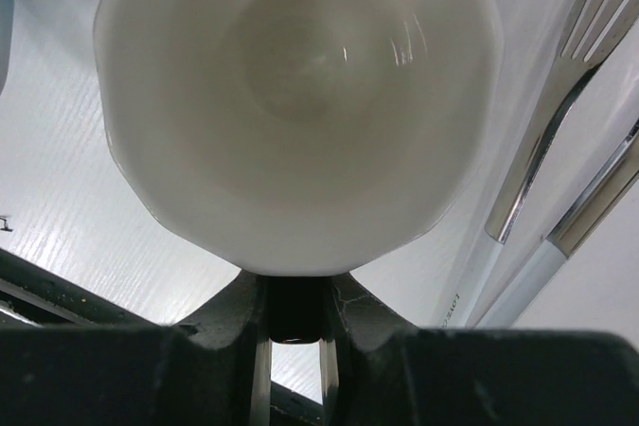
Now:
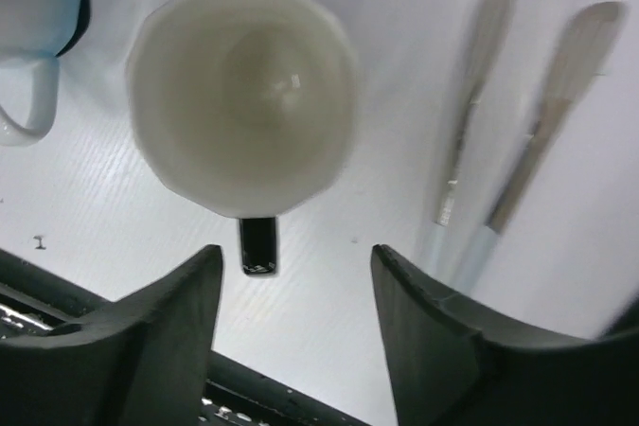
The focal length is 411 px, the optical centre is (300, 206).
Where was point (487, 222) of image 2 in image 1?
[550, 236]
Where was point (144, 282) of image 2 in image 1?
[132, 276]
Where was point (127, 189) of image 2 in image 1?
[111, 168]
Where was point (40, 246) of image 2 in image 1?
[5, 228]
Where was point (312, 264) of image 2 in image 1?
hidden
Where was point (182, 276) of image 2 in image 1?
on the gripper
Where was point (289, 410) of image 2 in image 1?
[292, 414]
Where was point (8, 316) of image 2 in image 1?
out of view
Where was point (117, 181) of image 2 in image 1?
[99, 156]
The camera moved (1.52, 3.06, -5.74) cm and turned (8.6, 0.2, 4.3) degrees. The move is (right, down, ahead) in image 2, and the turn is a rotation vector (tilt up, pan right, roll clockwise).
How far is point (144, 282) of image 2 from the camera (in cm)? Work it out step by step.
In image 1: (132, 276)
Lens distortion: small
With the camera's turn undone = (132, 276) rotated by (-8.6, -0.2, -4.3) degrees = (132, 355)
Shift in y = 355 − 282 = 73 px
Pixels from centre = 355 − 206 = 149 px
Depth = (focal length × move down − pixels from centre × move ahead) / shift = (411 × 3.06 − 149 × (-5.74)) / 73 = (1257.66 − (-855.26)) / 73 = 2112.92 / 73 = 28.9 cm
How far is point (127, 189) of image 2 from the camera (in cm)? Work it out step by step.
In image 1: (111, 168)
Lens distortion: small
With the camera's turn undone = (111, 168) rotated by (-8.6, -0.2, -4.3) degrees = (109, 244)
Shift in y = 244 − 189 = 55 px
Pixels from centre = 244 − 206 = 38 px
Depth = (focal length × move down − pixels from centre × move ahead) / shift = (411 × 3.06 − 38 × (-5.74)) / 55 = (1257.66 − (-218.12)) / 55 = 1475.78 / 55 = 26.8 cm
